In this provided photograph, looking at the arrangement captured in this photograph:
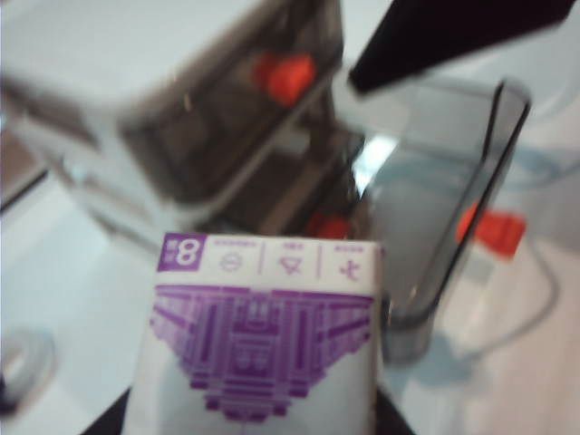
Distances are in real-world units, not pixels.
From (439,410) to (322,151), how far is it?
151 millimetres

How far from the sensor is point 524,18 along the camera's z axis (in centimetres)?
17.3

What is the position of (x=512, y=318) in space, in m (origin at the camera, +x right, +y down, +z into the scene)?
(0.115, 0.054, 0.222)

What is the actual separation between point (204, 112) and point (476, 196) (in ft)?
0.628

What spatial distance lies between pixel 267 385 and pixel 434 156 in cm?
25.8

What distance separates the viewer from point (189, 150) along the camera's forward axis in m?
0.169

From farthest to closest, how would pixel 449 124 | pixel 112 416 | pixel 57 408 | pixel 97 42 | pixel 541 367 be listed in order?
1. pixel 449 124
2. pixel 57 408
3. pixel 541 367
4. pixel 97 42
5. pixel 112 416

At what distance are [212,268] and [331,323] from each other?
0.095 ft

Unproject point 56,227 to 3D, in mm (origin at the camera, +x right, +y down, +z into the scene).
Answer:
(-199, 8, 342)

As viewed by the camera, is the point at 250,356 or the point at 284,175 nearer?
the point at 250,356

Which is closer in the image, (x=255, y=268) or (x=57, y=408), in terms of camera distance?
(x=255, y=268)

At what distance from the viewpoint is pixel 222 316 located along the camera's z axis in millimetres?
87

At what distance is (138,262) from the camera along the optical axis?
0.301 meters

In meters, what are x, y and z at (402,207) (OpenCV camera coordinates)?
(0.072, -0.008, 0.280)

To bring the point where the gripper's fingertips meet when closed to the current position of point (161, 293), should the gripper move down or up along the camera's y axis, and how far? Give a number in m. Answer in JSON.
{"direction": "up", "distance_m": 0.022}

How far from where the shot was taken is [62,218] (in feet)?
1.137

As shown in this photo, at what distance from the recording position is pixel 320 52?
0.209 m

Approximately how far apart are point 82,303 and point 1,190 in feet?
0.607

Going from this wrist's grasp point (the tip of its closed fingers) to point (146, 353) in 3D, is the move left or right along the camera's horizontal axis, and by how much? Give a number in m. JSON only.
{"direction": "left", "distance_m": 0.022}

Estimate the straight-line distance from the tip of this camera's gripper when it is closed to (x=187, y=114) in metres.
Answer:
0.106

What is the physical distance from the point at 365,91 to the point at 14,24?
0.538 feet

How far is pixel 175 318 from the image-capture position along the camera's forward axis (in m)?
0.088

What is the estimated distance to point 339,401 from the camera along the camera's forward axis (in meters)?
0.079

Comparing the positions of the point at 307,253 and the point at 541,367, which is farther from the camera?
the point at 541,367

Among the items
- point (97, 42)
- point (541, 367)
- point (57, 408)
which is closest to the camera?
point (97, 42)

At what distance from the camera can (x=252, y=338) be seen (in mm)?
85

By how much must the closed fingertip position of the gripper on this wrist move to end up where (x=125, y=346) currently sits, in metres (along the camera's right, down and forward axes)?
(-0.100, 0.043, 0.167)
